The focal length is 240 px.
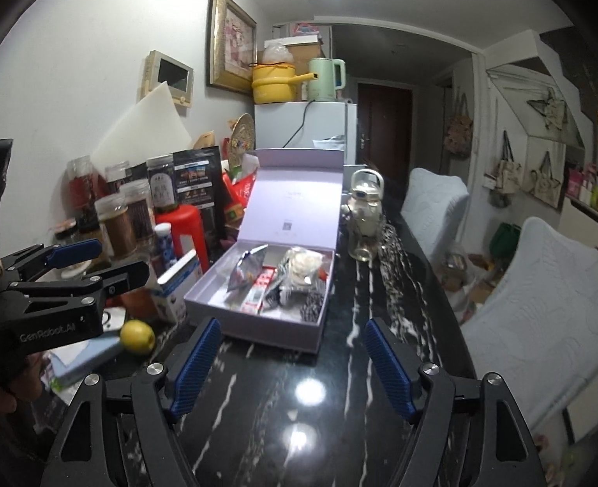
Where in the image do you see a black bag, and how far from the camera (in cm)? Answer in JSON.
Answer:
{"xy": [196, 180], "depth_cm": 51.6}

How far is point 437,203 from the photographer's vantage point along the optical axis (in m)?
0.704

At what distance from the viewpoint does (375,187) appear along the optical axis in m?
0.631

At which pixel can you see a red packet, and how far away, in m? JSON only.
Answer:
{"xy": [256, 290], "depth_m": 0.434}

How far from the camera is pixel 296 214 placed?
0.545 metres

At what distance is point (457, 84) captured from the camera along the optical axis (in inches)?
64.20

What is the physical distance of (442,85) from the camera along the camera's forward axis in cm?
221.8

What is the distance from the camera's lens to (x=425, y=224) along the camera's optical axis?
0.729 m

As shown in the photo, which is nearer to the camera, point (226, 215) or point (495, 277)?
point (226, 215)

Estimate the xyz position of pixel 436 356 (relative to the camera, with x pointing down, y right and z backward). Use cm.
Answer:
(17.7, 22.0, -30.5)

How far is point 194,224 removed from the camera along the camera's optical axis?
1.485 feet

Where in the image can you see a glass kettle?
(366, 219)

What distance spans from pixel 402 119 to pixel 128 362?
4.250m

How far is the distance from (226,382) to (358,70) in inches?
151.04

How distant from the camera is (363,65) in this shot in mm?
2516

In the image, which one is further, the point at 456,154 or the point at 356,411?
the point at 456,154

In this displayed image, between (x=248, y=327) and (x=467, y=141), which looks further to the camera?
(x=467, y=141)

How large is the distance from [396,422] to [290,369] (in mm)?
165

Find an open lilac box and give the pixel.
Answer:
(205,298)

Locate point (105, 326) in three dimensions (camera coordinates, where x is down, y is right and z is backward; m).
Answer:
(0.131, -0.315, -0.279)

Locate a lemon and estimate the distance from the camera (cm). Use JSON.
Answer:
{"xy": [137, 336], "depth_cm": 28.0}

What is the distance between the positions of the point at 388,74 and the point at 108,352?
3993mm

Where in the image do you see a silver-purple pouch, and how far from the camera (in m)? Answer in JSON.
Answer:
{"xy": [245, 275], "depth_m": 0.417}
